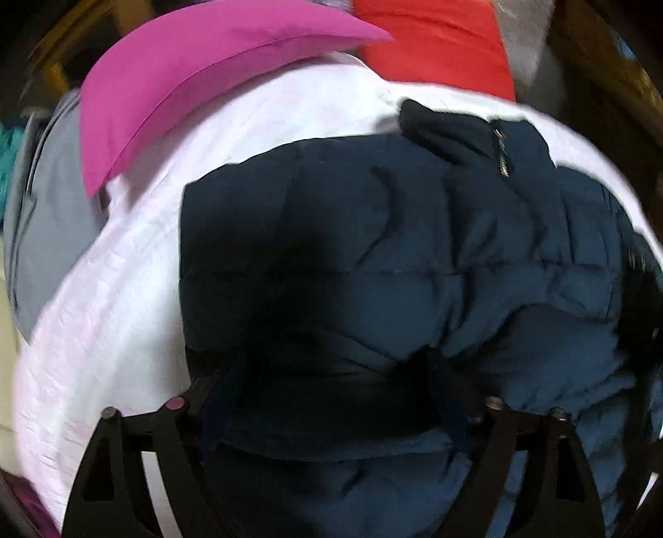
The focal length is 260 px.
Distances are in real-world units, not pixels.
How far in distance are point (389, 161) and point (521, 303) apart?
0.445ft

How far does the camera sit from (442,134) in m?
0.171

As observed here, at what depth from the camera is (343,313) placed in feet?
0.356

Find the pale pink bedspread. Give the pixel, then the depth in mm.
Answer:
[124,298], 172 mm

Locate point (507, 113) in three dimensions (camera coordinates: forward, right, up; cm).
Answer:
(29.7, 31.8, 30.9)

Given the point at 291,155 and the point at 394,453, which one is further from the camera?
the point at 291,155

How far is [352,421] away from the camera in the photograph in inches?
3.65

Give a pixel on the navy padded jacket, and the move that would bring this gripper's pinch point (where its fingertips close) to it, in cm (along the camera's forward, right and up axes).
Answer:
[393, 257], offset (-1.0, 3.1, 4.8)

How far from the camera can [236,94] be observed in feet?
0.762

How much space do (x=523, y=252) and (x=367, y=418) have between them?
0.125 meters

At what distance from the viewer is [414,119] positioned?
0.186m

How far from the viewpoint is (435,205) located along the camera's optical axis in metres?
0.140

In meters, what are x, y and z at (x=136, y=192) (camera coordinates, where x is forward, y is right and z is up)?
(0.251, -0.260, 0.124)

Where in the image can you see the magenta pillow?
[199, 70]

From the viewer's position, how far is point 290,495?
8.6cm

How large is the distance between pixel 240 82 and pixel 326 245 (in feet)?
0.813

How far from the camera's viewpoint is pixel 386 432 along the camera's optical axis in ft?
0.290

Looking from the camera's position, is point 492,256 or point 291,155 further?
point 291,155

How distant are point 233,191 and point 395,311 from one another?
0.394 feet
